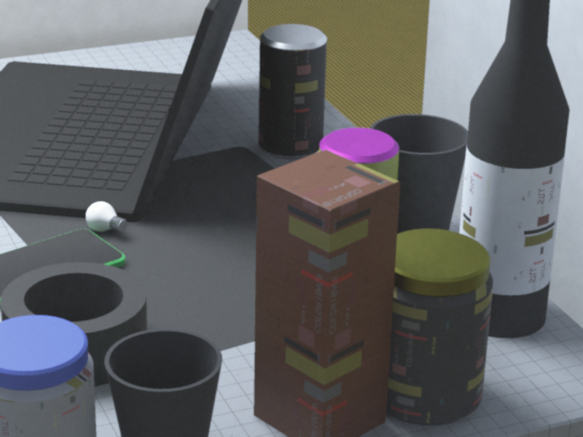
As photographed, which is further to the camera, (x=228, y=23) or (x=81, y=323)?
(x=228, y=23)

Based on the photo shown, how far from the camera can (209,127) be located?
1.58 m

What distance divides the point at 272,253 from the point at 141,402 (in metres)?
0.13

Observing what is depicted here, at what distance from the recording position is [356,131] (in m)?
1.27

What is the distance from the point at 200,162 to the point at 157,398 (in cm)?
53.1

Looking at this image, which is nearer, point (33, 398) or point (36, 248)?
point (33, 398)

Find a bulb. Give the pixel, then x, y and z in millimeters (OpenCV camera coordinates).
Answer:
(104, 218), at (-166, 0, 1344)

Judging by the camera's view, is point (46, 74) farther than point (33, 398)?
Yes

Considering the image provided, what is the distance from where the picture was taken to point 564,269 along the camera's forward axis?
1.74 metres

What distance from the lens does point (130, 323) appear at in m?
1.13

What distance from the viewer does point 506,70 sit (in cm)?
113.0

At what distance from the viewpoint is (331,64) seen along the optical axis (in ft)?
13.78

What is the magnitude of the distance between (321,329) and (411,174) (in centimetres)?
30.6

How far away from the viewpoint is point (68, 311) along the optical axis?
120.7 cm

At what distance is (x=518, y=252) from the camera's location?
1176mm

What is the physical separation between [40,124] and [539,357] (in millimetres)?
612

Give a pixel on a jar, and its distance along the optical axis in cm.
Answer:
(439, 326), 105.5 cm

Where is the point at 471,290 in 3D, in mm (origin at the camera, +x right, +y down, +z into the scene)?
(126, 50, 1055)

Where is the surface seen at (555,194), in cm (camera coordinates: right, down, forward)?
(20.5, -1.9, 117.1)
